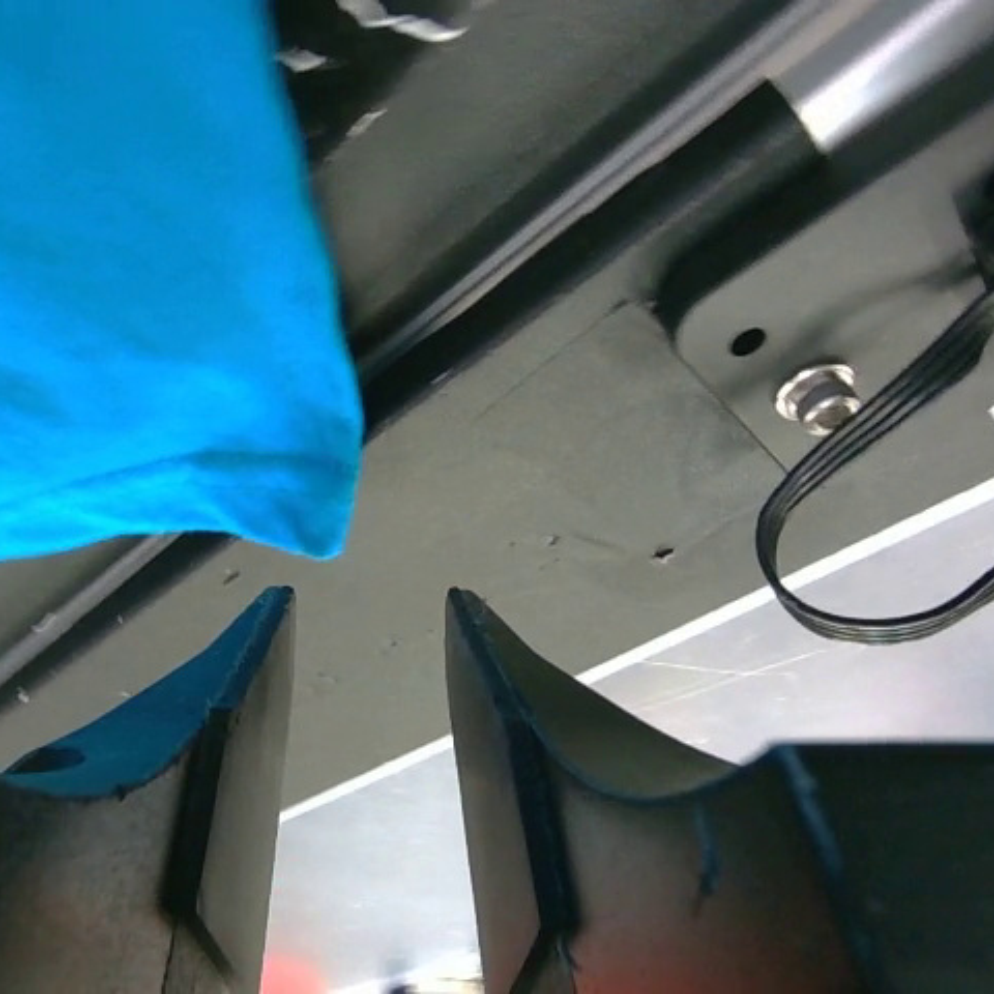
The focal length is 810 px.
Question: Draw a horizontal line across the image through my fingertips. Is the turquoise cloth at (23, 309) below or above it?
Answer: above

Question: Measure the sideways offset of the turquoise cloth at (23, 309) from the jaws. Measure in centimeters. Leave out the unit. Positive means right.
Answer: -5.5

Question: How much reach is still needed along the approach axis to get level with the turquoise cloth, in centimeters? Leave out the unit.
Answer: 2.6

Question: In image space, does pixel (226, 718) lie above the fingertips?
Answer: no

